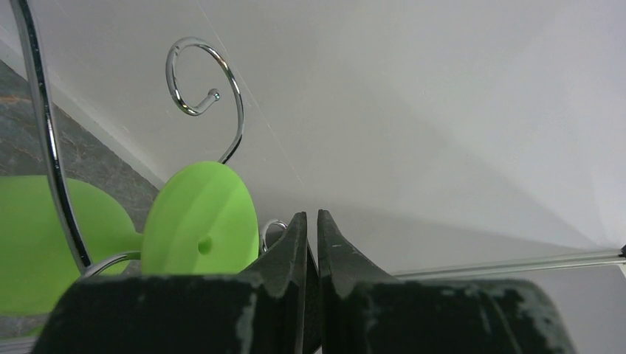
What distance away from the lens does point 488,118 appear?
0.483m

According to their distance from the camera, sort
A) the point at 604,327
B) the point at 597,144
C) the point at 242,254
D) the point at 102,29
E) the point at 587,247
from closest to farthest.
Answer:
the point at 242,254, the point at 102,29, the point at 597,144, the point at 604,327, the point at 587,247

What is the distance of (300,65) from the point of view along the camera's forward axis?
413 mm

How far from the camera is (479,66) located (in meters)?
0.414

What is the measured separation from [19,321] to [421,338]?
47.0 centimetres

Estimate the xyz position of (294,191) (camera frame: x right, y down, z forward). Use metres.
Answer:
(-0.045, 0.026, 0.627)

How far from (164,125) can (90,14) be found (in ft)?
0.557

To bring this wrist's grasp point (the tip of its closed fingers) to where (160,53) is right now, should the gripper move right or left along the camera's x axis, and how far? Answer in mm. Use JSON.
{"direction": "left", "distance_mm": 196}

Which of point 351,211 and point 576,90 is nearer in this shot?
point 576,90

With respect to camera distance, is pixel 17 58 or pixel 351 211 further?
pixel 351 211

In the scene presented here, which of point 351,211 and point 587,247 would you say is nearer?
point 351,211

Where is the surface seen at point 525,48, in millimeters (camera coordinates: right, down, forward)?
(259, -162, 394)

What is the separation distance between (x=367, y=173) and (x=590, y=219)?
538 mm

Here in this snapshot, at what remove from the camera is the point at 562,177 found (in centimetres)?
59.1

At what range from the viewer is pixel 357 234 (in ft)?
2.502

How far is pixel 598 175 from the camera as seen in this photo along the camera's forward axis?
1.924 ft

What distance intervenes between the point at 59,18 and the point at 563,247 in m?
1.088

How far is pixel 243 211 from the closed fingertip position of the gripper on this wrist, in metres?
0.038

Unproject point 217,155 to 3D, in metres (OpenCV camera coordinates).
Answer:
(-0.173, -0.039, 0.547)

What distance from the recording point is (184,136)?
1.678 feet

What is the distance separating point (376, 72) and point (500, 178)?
0.343m

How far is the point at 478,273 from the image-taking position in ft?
2.906

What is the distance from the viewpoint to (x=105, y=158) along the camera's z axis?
1.544ft

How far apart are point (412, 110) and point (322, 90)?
139 millimetres

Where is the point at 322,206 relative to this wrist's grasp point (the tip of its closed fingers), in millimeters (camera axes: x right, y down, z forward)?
(12, 42, 522)

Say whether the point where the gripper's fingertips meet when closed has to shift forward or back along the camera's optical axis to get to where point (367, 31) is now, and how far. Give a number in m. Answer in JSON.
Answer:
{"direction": "forward", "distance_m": 0.228}

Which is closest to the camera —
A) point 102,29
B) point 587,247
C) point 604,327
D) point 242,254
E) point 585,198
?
point 242,254
